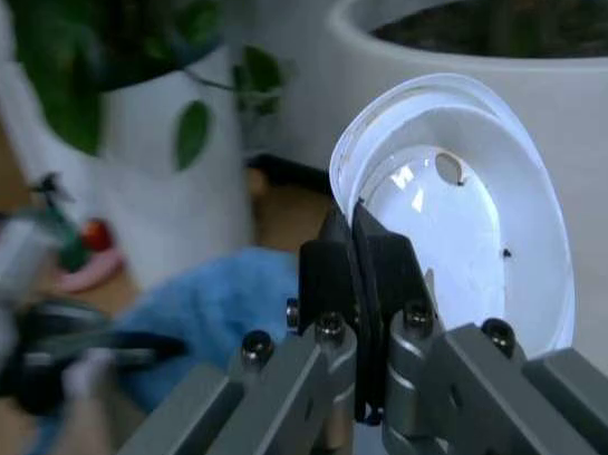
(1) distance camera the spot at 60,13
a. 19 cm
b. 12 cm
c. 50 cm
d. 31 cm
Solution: c
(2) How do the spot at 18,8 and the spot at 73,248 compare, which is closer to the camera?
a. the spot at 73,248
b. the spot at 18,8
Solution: b
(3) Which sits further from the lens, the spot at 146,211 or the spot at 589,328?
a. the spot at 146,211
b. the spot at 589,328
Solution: a
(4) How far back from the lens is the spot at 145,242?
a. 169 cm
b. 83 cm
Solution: b
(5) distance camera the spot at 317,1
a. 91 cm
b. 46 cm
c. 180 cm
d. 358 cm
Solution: a
